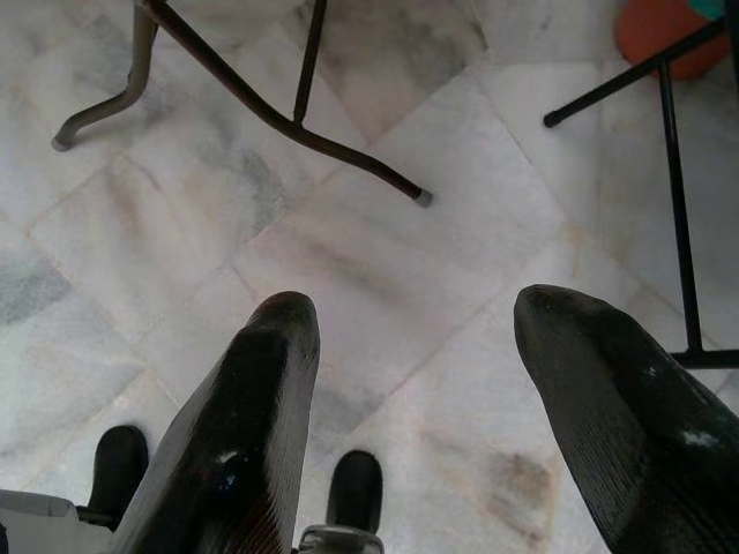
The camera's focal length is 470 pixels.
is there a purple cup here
no

What's the camera's distance to pixel (544, 468)? I need it in m.
Its depth is about 0.646 m.

